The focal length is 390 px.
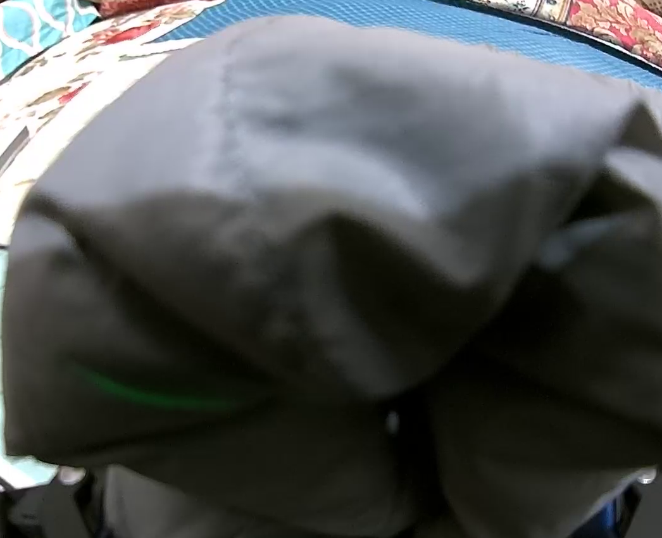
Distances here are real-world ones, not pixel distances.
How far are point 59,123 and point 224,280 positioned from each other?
30.5 centimetres

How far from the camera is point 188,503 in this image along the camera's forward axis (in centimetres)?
7.8

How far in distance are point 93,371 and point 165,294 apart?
16 millimetres

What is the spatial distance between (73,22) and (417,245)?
0.827 meters

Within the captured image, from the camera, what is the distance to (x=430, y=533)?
7.0 cm

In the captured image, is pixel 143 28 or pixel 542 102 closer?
pixel 542 102

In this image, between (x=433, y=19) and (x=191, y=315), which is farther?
(x=433, y=19)

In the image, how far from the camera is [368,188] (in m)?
0.040

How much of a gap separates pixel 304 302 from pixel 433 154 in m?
0.021

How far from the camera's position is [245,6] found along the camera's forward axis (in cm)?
46.7

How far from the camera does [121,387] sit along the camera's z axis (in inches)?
1.73

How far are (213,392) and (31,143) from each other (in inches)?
11.66

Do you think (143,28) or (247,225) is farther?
(143,28)

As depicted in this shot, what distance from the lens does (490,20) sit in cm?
44.5

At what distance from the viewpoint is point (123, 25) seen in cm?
49.3

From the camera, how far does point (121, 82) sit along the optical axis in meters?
0.273

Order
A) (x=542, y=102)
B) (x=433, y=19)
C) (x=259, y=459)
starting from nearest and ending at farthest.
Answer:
(x=542, y=102) < (x=259, y=459) < (x=433, y=19)

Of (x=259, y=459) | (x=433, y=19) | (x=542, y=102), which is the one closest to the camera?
(x=542, y=102)

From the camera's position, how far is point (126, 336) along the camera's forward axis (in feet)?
0.137

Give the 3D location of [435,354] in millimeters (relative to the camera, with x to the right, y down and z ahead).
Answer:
(13, 10, 46)

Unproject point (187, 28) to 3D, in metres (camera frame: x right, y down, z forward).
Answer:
(-0.189, -0.313, 0.411)

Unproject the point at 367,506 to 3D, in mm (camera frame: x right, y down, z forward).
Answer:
(7, 46, 65)
